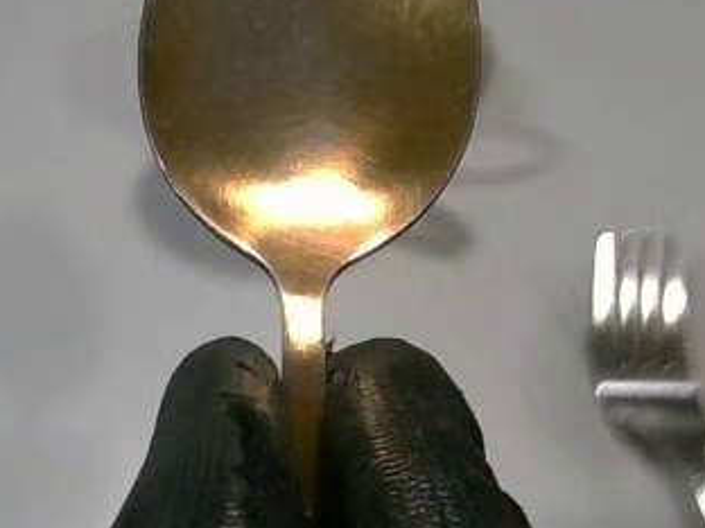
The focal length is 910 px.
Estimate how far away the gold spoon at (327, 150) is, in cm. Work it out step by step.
True size ≈ 4.3 cm
Edges: (140, 72), (436, 196)
Size in the image = sqrt((436 - 140)^2 + (196 - 72)^2) = 321 px
Depth = focal length * true size / size in the image = 910 * 4.3 / 321 = 12.2 cm
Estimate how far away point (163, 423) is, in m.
0.082
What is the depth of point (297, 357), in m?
0.106
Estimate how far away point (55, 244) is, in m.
0.281
